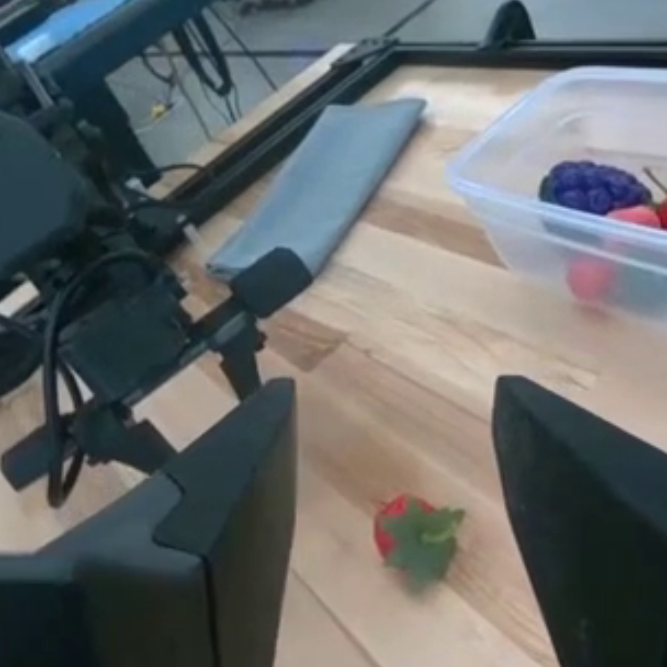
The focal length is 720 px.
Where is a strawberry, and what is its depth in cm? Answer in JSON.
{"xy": [417, 527], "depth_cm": 31.7}
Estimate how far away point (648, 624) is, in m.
0.064
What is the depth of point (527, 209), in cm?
36.8
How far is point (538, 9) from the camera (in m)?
3.008
